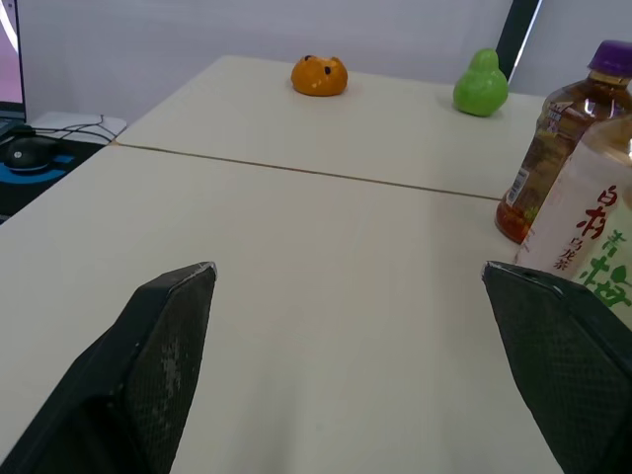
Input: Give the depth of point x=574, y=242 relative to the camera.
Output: approximately 23.1 centimeters
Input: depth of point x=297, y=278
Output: approximately 26.5 centimeters
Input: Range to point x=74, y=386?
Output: approximately 5.7 centimeters
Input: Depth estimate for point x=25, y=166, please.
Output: approximately 64.4 centimeters
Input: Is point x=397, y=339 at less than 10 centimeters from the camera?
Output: nope
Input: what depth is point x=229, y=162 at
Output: approximately 38.6 centimeters
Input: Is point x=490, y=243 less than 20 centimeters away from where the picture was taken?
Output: nope
